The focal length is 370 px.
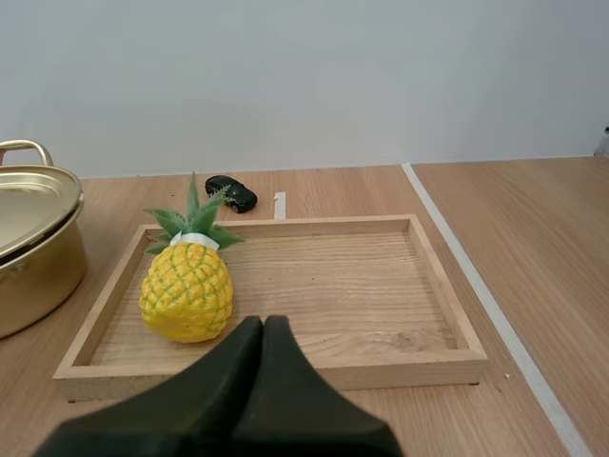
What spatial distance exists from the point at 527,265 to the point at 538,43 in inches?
10.29

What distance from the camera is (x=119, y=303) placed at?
11.24 inches

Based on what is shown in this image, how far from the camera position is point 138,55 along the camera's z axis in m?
0.395

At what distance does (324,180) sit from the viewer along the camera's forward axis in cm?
45.7

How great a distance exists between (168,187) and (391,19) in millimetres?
318

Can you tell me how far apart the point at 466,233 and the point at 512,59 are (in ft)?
0.721

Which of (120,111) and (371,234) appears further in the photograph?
(120,111)

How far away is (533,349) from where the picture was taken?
0.827ft

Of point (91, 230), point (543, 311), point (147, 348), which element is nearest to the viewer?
point (147, 348)

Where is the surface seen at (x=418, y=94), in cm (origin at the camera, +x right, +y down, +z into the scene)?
(13.2, -16.3, 43.4)

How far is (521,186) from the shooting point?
43.3cm

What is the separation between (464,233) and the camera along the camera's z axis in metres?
0.361

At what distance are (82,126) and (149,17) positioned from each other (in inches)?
6.18

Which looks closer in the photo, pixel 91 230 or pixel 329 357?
pixel 329 357

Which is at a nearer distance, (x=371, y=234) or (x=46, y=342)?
(x=46, y=342)

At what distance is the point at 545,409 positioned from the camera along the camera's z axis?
8.59 inches

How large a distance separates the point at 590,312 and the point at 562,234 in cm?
10.3

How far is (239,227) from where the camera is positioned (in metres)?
0.342

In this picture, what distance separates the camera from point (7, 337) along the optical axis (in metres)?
0.272

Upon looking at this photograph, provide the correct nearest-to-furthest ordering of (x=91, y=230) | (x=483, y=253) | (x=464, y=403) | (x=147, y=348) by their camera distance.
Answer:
(x=464, y=403) < (x=147, y=348) < (x=483, y=253) < (x=91, y=230)

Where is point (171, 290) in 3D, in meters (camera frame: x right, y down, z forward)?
(-0.081, 0.035, 0.220)

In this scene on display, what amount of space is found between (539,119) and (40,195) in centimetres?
54.7

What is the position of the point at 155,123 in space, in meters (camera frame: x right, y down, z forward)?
(-0.182, -0.131, 0.441)
